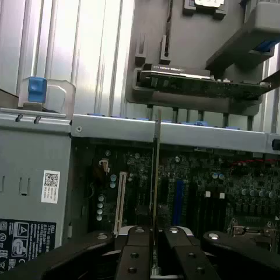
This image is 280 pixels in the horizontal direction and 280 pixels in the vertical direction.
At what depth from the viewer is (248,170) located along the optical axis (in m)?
0.341

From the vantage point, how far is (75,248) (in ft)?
0.292

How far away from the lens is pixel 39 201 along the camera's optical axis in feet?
0.600

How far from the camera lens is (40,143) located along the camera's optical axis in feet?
0.603

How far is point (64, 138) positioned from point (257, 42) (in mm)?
216

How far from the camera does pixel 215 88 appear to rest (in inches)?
11.78

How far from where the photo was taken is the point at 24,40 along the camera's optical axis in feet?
1.128

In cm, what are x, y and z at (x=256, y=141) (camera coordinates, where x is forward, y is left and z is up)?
(18.8, -9.6, -0.1)

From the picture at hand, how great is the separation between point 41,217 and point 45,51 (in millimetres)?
263

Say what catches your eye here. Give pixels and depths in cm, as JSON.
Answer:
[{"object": "blue latch", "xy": [37, 89], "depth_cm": 30.6}, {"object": "expansion card", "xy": [204, 85], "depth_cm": 28.9}, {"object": "motherboard", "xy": [227, 192], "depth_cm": 34.0}, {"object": "labelled power supply", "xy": [17, 174], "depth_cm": 18.2}, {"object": "grey holder", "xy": [186, 34], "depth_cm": 35.0}, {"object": "ribbed worktop", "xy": [69, 46], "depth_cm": 34.7}]

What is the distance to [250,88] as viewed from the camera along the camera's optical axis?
0.285 meters

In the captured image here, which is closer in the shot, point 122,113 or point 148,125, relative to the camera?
point 148,125

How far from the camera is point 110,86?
0.348 meters

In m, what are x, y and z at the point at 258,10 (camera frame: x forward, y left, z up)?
(0.216, -0.112, 0.122)

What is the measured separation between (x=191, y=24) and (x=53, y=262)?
0.366m

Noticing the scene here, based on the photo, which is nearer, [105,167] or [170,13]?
[105,167]

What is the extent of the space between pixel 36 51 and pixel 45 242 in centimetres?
28.2

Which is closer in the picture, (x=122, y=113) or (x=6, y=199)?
(x=6, y=199)
